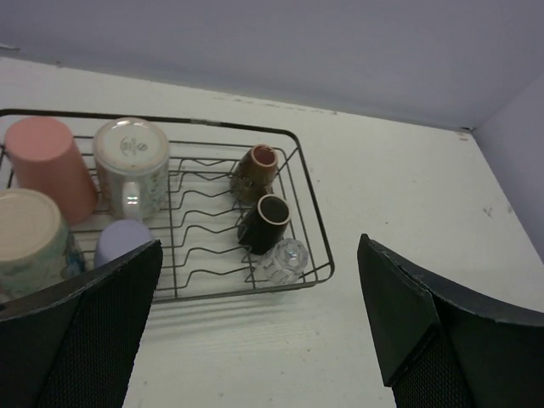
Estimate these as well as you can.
Shove the salmon-pink tumbler near (46, 159) away from the cream printed ceramic mug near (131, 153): does it go left or right in this picture?
(A) left
(B) right
A
Consider two statements: the cream printed ceramic mug is to the right of the salmon-pink tumbler near (46, 159), and the cream printed ceramic mug is to the left of the salmon-pink tumbler near (46, 159). Which statement holds, the first claim or the second claim?
(A) the first claim
(B) the second claim
A
If the camera turned away from the lavender plastic tumbler near (123, 235) by mistake, from which edge of the view would the lavender plastic tumbler near (123, 235) leave, left or right?
(A) right
(B) left
B
If you crop this photo a little at a time from the top edge, which of the lavender plastic tumbler near (123, 235) or the cream printed ceramic mug gets cut off first?
(A) the lavender plastic tumbler
(B) the cream printed ceramic mug
B
In standard image coordinates, where y grows downward, which of the cream printed ceramic mug or the lavender plastic tumbler near (123, 235) has the larger y value?
(A) the cream printed ceramic mug
(B) the lavender plastic tumbler
B
